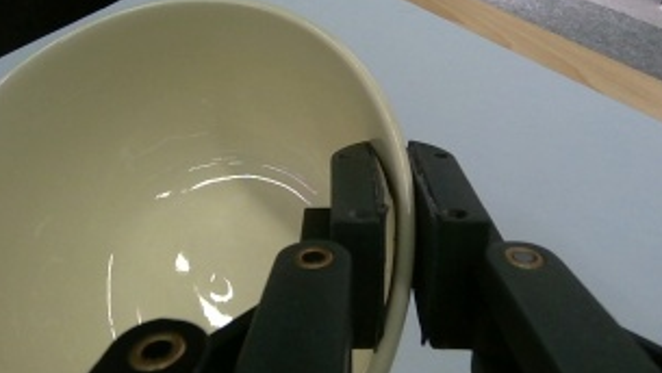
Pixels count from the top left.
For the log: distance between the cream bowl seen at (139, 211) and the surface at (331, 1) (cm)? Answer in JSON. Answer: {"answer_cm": 29.5}
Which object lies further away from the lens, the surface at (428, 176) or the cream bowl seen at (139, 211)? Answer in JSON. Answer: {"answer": "cream bowl seen at (139, 211)"}
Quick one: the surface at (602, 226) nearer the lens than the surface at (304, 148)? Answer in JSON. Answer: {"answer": false}
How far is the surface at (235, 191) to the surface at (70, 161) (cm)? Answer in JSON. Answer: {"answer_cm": 5.4}
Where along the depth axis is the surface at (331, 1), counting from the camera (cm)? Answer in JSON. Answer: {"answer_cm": 40.0}
